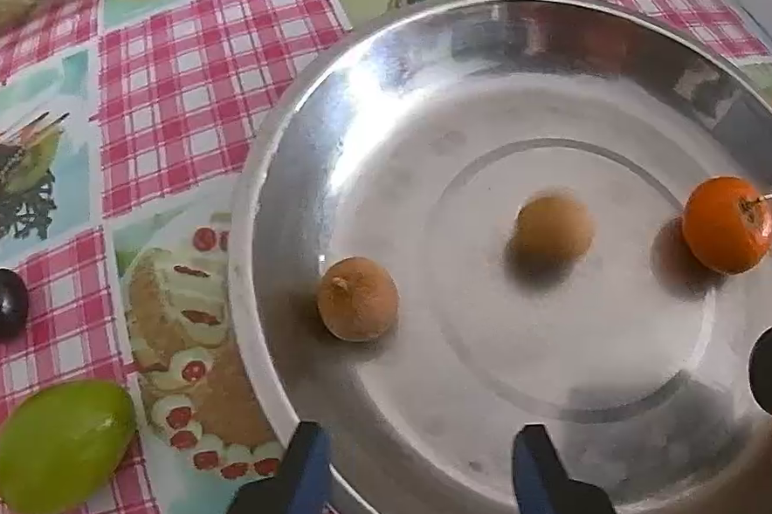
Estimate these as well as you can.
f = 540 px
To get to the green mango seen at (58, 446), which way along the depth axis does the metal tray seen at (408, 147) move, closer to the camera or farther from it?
closer

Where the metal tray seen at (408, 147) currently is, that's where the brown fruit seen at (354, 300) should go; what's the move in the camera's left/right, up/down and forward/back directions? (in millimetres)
right by 15 millimeters, up by 59 millimeters, forward by 46 millimeters

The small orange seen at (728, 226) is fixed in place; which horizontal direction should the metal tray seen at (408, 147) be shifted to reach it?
right

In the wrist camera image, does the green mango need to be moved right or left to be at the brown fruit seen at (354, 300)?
right

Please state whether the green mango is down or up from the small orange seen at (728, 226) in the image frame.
down

